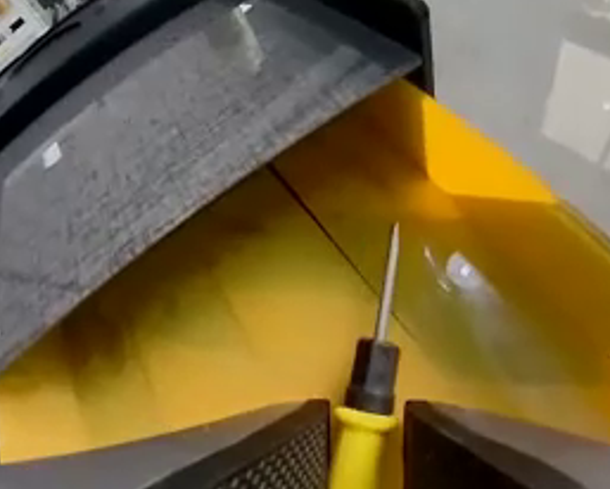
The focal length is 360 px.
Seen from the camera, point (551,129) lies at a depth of 5 inches.
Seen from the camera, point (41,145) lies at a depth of 6 inches.
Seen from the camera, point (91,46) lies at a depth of 7 inches.
